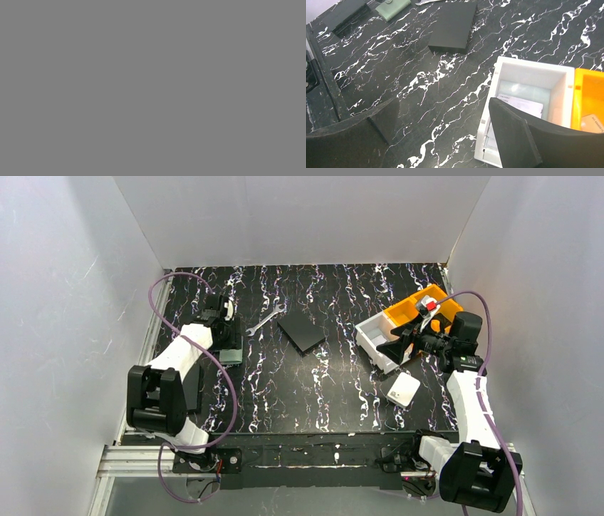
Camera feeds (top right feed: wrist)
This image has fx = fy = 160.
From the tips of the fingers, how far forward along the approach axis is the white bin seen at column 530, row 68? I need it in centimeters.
Only counting the approach direction, the white bin seen at column 530, row 68 is forward of the fingertip plane by 11.1 centimeters.
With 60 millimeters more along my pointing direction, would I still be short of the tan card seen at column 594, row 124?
No
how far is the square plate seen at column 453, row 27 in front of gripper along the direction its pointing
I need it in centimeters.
Only counting the approach direction, the square plate seen at column 453, row 27 is forward of the fingertip plane by 29.5 centimeters.
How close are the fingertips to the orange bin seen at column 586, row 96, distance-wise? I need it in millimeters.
Right now, the orange bin seen at column 586, row 96 is 307 millimeters from the gripper tips.
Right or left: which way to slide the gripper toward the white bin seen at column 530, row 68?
The white bin seen at column 530, row 68 lies to the gripper's right.
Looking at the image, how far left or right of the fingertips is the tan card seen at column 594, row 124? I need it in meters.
The lateral offset of the tan card seen at column 594, row 124 from the gripper fingertips is 0.267 meters right.
